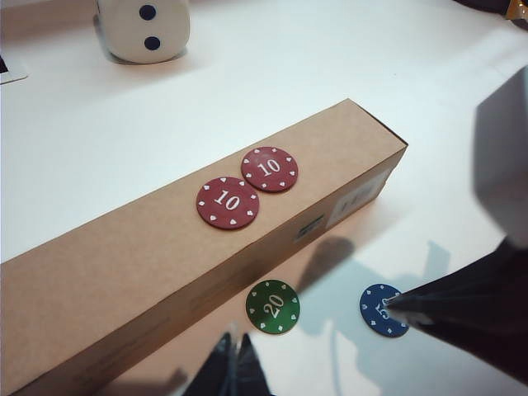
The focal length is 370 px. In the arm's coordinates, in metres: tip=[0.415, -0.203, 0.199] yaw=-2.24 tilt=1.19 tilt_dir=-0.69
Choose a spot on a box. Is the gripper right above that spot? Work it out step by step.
Box: at (94, 299)
Going straight down, the gripper lands: below the image
Error right in the image ≈ -0.072 m
Error up in the image ≈ 0.048 m
Image right, in the arm's axes = (cos(yaw), sin(yaw)) = (cos(-2.24), sin(-2.24)) = (-0.620, -0.784)
Image up, in the arm's axes = (-sin(yaw), cos(yaw)) = (0.784, -0.620)
Move = error right × image right + error up × image up = -0.072 × (-0.620, -0.784) + 0.048 × (0.784, -0.620) = (0.082, 0.027) m
New position = tip + move = (0.415, -0.203) + (0.082, 0.027) = (0.497, -0.176) m
Distance to move = √(0.082² + 0.027²) = 0.086 m
Lined up (within 0.02 m)? 0.086 ≥ 0.02, so no
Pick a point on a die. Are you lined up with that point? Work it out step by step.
Die: at (143, 30)
Going straight down, the gripper lands: below the image
Error right in the image ≈ -0.113 m
Error up in the image ≈ 0.324 m
Image right, in the arm's axes = (cos(yaw), sin(yaw)) = (cos(-2.24), sin(-2.24)) = (-0.620, -0.784)
Image up, in the arm's axes = (-sin(yaw), cos(yaw)) = (0.784, -0.620)
Move = error right × image right + error up × image up = -0.113 × (-0.620, -0.784) + 0.324 × (0.784, -0.620) = (0.324, -0.112) m
New position = tip + move = (0.415, -0.203) + (0.324, -0.112) = (0.739, -0.315) m
Distance to move = √(0.324² + (-0.112)²) = 0.343 m
Lined up (within 0.02 m)? 0.343 ≥ 0.02, so no
